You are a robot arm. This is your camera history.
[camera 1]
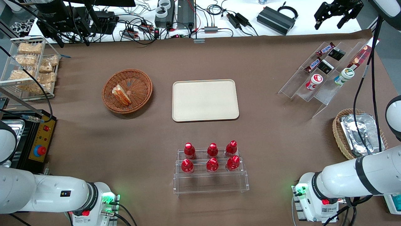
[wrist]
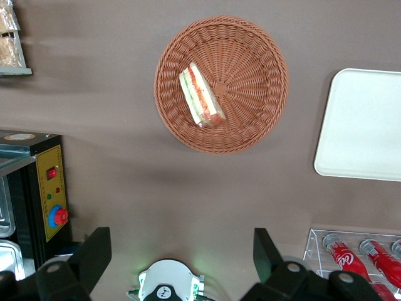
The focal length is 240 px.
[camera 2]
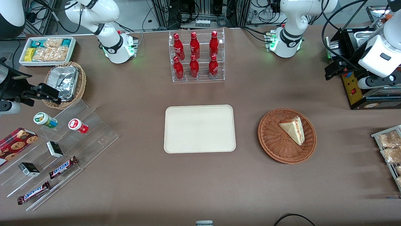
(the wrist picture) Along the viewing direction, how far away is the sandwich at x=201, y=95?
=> Maybe 49.3 cm.
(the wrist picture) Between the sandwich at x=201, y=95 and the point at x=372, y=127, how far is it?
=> My estimate is 43.5 cm.
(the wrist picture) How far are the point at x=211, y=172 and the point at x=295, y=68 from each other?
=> Roughly 32.6 cm in a straight line.
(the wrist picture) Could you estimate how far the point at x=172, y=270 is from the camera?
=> 69.1 cm or so.
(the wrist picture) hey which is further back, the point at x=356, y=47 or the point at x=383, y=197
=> That would be the point at x=383, y=197.
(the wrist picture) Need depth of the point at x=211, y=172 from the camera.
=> Estimated at 65.0 cm.
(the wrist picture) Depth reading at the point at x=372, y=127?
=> 59.7 cm, roughly.
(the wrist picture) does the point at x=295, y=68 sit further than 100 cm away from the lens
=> no
